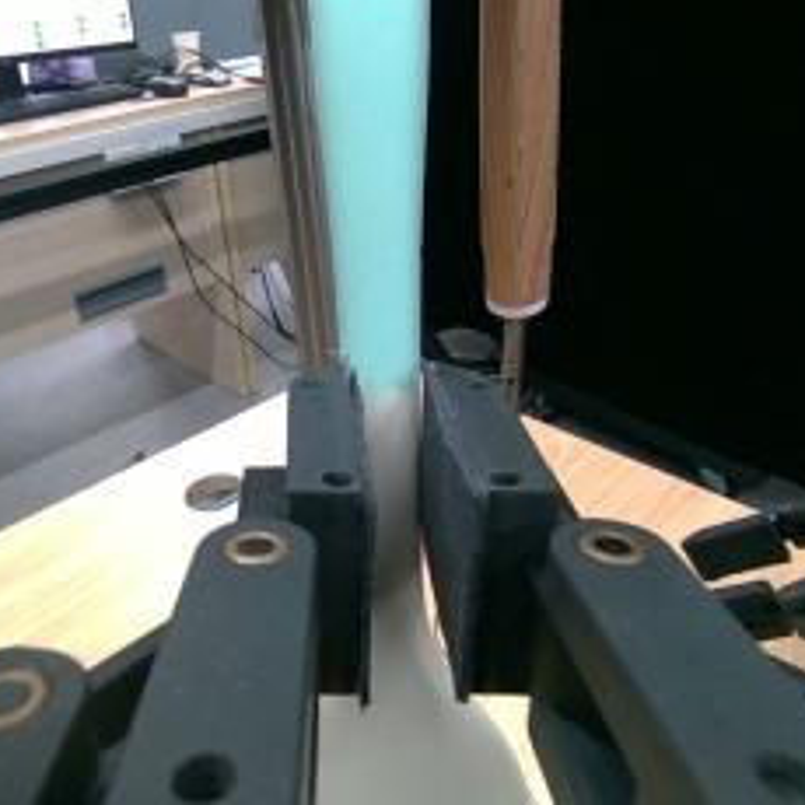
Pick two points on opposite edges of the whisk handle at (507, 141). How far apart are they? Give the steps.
Physical span ≈ 1.7 cm
Edges: (481, 141), (554, 141)
Span in the image = 554 − 481 = 73 px
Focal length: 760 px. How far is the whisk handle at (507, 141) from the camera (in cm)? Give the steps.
Distance = focal length × physical span / span in the image = 760 × 1.7 / 73 = 17.7 cm
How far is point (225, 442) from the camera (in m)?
0.664
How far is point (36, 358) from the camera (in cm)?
221.6
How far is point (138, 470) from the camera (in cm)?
63.8
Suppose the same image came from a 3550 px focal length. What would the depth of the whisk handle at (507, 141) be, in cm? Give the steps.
Distance = focal length × physical span / span in the image = 3550 × 1.7 / 73 = 82.7 cm
